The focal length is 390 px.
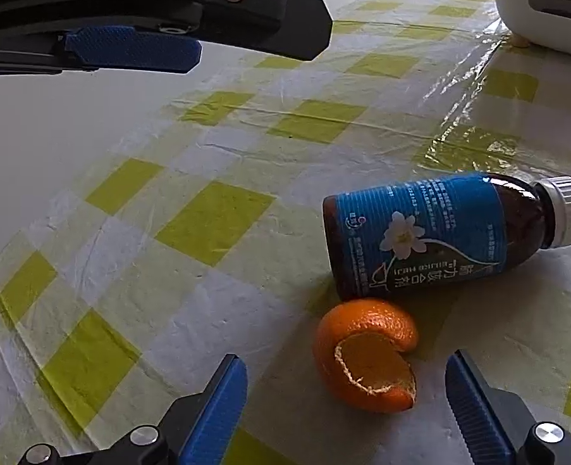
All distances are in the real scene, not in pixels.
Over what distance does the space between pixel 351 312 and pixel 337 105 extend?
8.19 inches

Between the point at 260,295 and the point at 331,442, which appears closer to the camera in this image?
the point at 331,442

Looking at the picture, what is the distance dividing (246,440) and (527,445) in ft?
0.329

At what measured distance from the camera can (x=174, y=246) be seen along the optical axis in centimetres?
21.8

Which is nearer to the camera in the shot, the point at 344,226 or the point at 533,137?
the point at 344,226

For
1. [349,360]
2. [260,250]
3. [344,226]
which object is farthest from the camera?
[260,250]

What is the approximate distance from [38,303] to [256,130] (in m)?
0.202

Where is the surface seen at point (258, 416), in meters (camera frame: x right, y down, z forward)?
(-0.012, 0.069, 0.136)

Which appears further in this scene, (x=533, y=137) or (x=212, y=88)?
(x=212, y=88)

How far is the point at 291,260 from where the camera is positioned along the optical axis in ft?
0.615

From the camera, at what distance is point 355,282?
140 millimetres

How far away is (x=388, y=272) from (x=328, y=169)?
0.109m

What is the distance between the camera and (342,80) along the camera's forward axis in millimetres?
323

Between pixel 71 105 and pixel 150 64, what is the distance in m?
0.445

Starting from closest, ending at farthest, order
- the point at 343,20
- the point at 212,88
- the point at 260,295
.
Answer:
1. the point at 260,295
2. the point at 212,88
3. the point at 343,20

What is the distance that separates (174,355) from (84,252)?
12.4 centimetres

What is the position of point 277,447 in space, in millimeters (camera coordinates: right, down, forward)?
(-5, 77, 125)

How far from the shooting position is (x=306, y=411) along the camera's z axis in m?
0.132

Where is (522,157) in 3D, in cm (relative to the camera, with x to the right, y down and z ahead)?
(13.9, -4.8, 19.8)

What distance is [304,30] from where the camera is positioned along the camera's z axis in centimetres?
9.2

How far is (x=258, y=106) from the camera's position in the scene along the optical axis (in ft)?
1.052

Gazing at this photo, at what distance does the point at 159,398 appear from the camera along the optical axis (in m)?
0.152

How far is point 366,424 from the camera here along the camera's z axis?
0.123 metres
